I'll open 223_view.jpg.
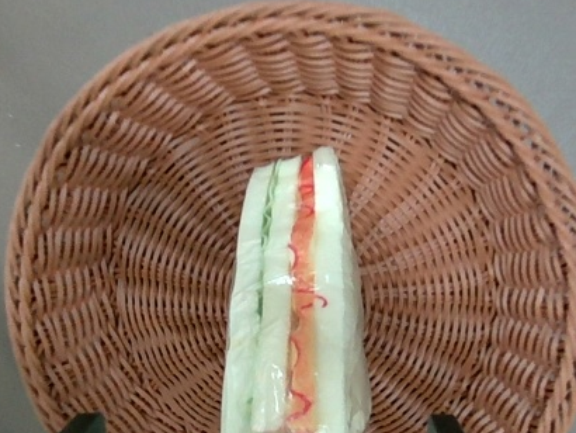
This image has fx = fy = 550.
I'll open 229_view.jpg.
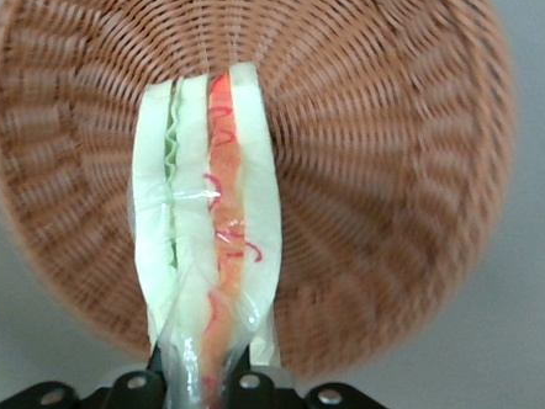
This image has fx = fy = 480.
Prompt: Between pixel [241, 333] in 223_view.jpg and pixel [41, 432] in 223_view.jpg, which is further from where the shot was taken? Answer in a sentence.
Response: That would be pixel [41, 432] in 223_view.jpg.

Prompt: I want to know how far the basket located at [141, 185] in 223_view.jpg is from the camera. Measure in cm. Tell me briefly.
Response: Somewhere near 31.3 centimeters.

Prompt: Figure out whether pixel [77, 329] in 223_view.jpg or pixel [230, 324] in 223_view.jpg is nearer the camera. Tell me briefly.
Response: Looks like pixel [230, 324] in 223_view.jpg.

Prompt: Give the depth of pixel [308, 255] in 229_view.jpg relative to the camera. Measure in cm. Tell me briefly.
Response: 30.9 centimeters.

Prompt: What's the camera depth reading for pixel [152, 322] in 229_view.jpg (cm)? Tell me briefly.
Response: About 14.1 centimeters from the camera.

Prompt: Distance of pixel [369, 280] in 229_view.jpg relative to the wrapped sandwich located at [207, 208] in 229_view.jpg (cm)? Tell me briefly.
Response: Best guess: 16.3 centimeters.

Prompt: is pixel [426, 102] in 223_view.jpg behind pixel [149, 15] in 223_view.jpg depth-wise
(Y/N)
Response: N.

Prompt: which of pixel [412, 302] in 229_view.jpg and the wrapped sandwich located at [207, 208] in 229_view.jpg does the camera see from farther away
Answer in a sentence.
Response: That's pixel [412, 302] in 229_view.jpg.

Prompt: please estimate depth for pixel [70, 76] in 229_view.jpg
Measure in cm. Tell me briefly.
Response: Looks like 29.7 centimeters.

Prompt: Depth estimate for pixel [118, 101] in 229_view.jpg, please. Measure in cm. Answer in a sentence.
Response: That's 29.8 centimeters.

